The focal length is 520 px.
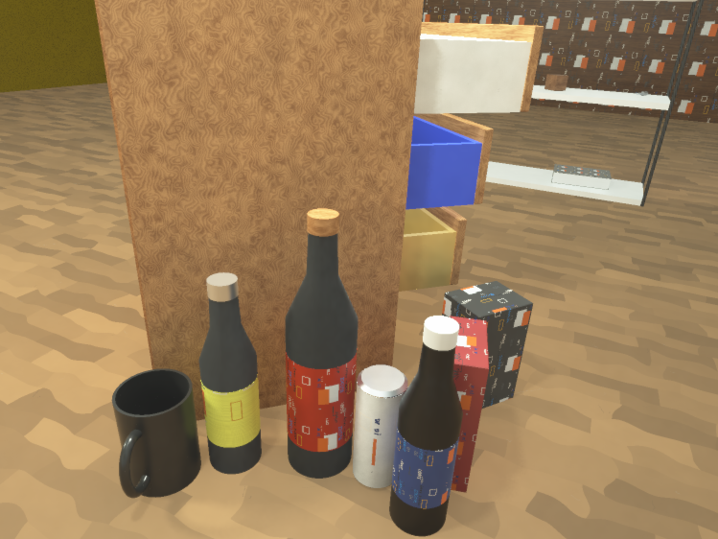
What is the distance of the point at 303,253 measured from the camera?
0.61 meters

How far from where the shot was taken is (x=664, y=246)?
50.25 inches

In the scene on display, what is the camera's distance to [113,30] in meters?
0.46

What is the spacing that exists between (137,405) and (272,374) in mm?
165

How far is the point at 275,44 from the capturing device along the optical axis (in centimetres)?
50.5

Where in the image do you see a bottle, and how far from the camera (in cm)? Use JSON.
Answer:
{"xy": [229, 382], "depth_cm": 53.0}

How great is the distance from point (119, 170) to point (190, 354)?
4.242 feet

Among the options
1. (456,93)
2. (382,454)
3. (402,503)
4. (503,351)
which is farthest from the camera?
(503,351)

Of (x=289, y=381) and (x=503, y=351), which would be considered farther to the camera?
(x=503, y=351)

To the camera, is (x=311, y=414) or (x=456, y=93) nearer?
(x=311, y=414)

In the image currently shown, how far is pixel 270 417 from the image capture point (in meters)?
0.67

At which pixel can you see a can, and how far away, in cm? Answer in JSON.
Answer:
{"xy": [377, 424], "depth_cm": 53.2}

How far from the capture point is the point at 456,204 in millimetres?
684

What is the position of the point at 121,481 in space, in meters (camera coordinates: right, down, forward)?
(-0.227, 0.202, 0.492)

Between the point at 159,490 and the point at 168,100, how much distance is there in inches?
15.76

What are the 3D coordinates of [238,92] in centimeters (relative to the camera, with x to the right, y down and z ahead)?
(-11.9, -17.4, 51.2)

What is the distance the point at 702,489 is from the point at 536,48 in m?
0.55

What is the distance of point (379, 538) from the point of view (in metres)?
0.52

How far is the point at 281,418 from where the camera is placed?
670 mm
